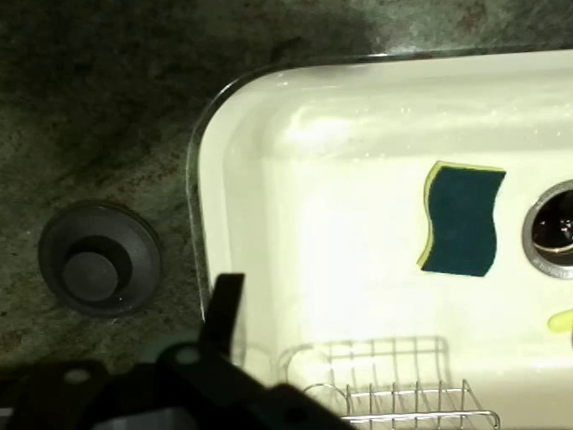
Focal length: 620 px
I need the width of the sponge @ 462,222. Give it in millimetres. Looks like 71 millimetres.
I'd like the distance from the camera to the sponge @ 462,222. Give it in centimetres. I'd say 64.8 centimetres.
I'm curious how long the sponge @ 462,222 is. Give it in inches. About 4.7 inches.
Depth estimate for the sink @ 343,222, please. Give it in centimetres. Maybe 64.5 centimetres.
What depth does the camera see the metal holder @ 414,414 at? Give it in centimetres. About 68.4 centimetres from the camera.
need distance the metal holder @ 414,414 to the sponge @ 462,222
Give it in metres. About 0.220 metres.
